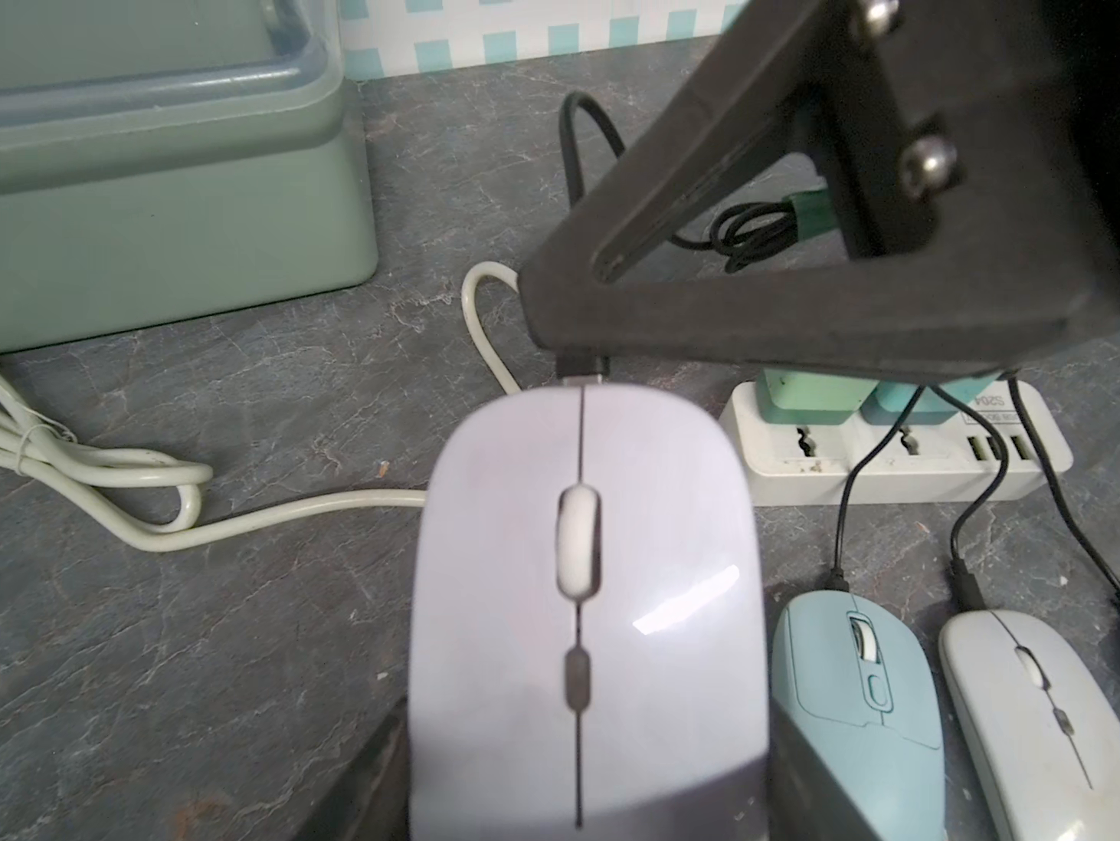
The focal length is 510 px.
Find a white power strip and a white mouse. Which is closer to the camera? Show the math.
White power strip: pixel (937, 464), depth ≈ 23.5 cm
White mouse: pixel (589, 691), depth ≈ 7.6 cm
Comparison: 7.6 < 23.5
Answer: white mouse
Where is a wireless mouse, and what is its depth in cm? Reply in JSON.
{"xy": [1069, 793], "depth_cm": 18.1}
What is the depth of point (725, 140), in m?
0.082
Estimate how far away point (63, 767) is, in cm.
18.9
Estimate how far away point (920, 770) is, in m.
0.174
